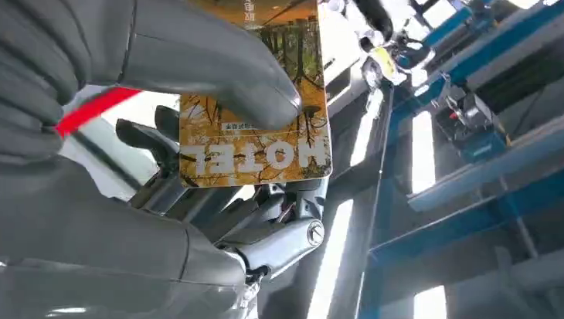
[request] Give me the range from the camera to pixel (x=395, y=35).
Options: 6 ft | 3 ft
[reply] 6 ft
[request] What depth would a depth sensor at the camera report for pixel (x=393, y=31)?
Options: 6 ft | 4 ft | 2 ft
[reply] 6 ft
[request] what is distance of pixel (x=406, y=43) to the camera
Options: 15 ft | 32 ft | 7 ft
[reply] 7 ft
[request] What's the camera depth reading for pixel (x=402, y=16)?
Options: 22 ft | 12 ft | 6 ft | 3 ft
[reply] 6 ft
